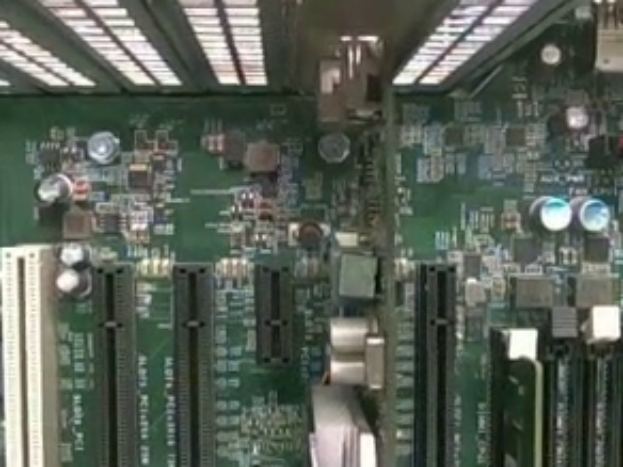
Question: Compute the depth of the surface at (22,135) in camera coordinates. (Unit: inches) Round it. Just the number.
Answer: 8

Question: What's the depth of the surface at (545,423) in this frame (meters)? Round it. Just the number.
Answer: 0.21

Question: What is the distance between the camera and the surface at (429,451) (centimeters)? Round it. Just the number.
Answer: 22

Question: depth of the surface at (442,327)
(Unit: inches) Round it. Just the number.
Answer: 8

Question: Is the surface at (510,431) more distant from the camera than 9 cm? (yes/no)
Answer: Yes.

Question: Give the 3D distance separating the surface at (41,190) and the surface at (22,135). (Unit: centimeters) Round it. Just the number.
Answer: 2

